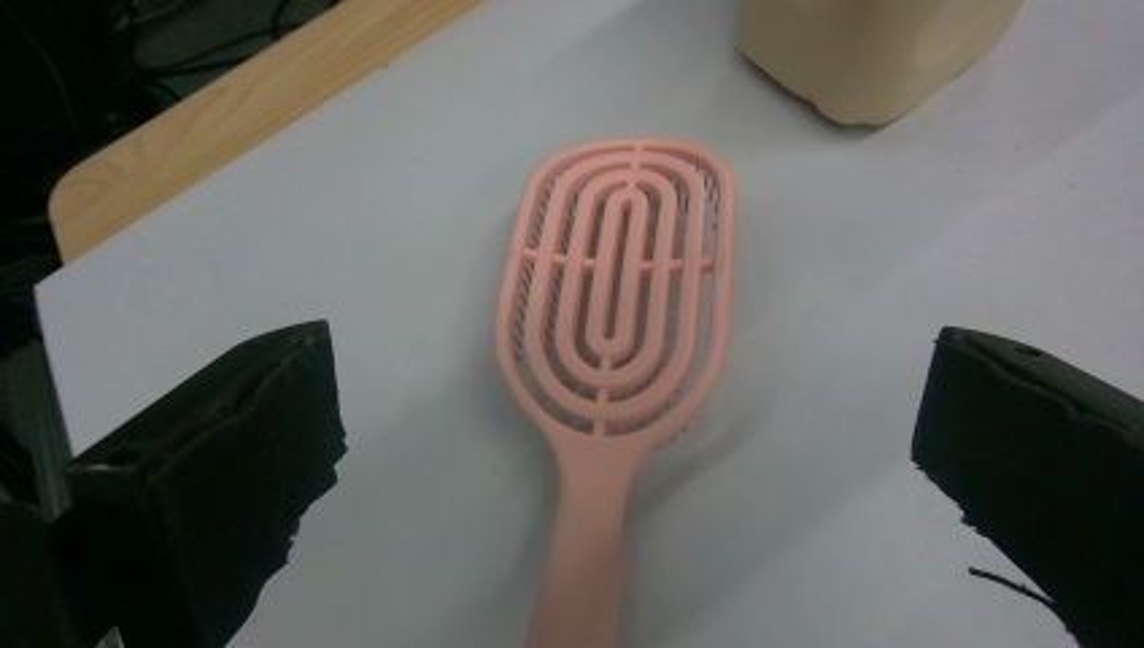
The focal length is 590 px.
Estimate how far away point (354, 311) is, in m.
0.240
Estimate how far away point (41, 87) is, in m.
1.034
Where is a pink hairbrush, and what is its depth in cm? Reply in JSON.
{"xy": [613, 309], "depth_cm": 18.9}
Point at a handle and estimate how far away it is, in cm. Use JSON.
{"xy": [578, 600], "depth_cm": 15.7}
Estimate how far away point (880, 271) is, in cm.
20.7
